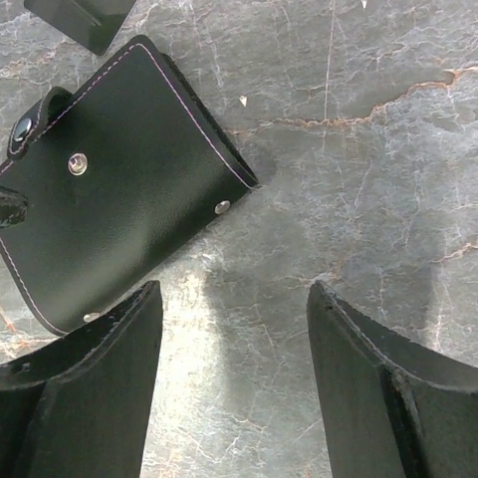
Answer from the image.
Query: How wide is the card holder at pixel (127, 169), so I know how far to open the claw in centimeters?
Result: Roughly 7.4 centimetres.
